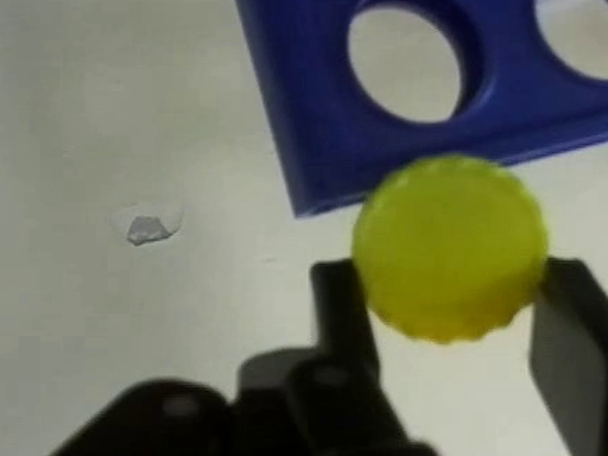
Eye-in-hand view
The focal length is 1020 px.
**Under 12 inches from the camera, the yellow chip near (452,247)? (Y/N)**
Y

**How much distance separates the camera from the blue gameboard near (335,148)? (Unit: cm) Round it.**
approx. 16 centimetres

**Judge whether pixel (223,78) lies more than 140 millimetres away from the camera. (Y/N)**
Y

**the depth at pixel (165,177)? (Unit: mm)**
approx. 318 millimetres

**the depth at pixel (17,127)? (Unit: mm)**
approx. 306 millimetres

